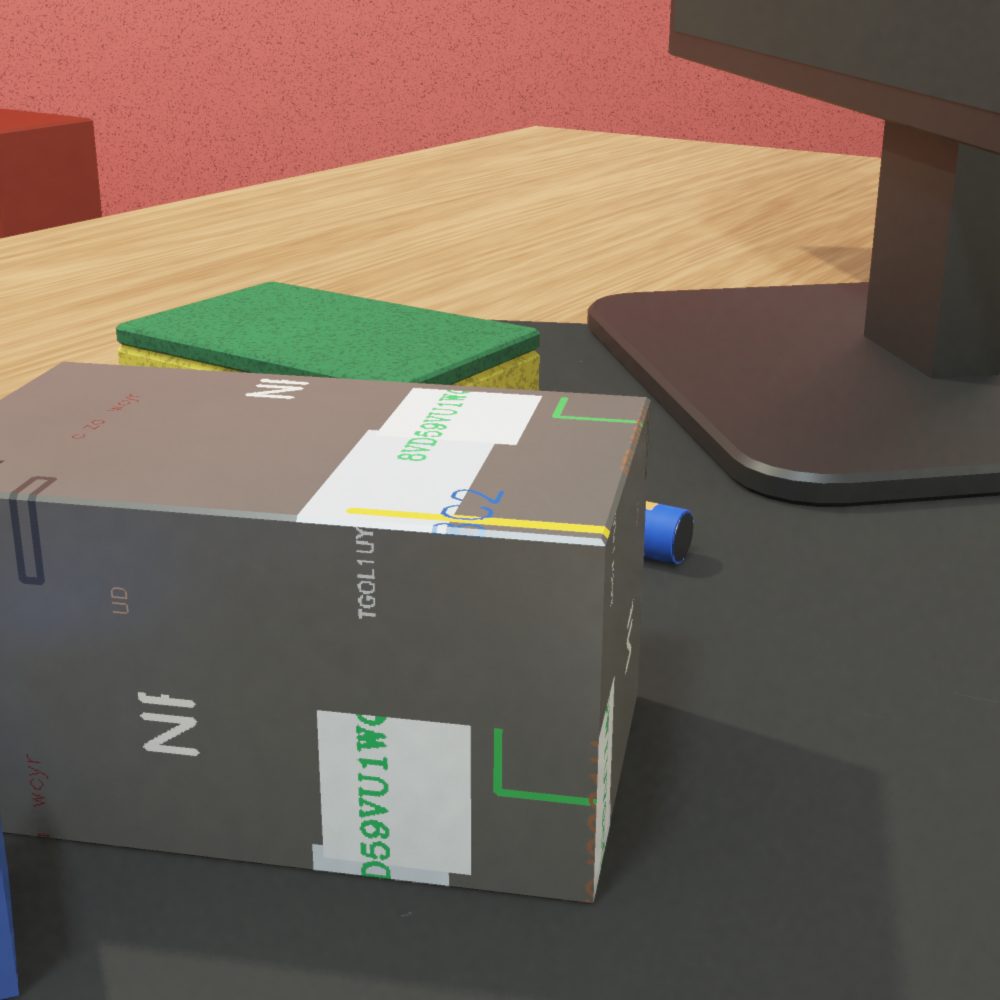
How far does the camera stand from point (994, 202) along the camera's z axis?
48.4 cm

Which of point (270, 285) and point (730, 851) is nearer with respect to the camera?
point (730, 851)

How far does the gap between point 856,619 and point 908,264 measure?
20.1 cm

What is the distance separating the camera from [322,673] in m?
0.24

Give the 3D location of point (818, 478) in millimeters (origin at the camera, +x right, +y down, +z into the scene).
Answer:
(89, -6, 417)

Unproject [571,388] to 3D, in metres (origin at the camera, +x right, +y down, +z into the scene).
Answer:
(0.025, -0.039, 0.524)

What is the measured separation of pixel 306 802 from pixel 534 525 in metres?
0.07

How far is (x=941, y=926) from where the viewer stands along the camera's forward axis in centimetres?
24.7

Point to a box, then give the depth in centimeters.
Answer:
(321,621), 24.1 centimeters

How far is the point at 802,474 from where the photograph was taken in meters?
0.42

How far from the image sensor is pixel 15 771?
26.4cm

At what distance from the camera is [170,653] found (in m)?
0.25

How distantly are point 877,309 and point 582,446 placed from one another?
30.5cm

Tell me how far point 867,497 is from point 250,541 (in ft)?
0.76

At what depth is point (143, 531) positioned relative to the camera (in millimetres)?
241

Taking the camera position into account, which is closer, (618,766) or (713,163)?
(618,766)

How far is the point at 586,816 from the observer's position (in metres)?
0.24

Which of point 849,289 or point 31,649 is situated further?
point 849,289
